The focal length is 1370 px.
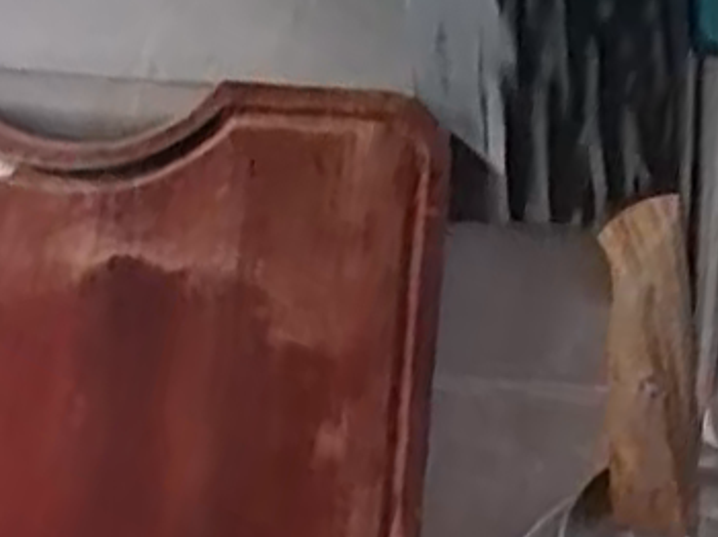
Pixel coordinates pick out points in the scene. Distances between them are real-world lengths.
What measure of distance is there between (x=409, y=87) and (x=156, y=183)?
9.4 cm

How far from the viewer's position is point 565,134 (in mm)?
483

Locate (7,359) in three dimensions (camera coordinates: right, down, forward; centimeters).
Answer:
(-12.3, 3.2, 47.9)

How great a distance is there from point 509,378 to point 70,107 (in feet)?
0.629

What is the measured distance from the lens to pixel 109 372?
1.573ft

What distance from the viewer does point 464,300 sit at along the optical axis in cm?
51.7

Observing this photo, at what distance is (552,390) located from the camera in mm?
525

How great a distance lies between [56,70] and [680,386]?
24.7 centimetres

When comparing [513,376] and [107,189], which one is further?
[513,376]

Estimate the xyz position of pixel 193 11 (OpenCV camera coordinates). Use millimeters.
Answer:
(-57, -88, 469)

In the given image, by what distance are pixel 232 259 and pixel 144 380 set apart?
52 mm

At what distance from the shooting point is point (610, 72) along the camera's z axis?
475mm

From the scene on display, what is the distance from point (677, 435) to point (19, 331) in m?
0.239

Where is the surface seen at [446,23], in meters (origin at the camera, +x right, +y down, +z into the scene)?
(0.031, -0.088, 0.490)

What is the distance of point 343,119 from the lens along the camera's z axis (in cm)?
47.0

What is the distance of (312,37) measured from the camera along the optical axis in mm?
474

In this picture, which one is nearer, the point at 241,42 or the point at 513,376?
the point at 241,42

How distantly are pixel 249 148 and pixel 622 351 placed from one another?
0.153 m

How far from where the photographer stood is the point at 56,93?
470mm

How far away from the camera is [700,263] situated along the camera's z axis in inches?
18.58
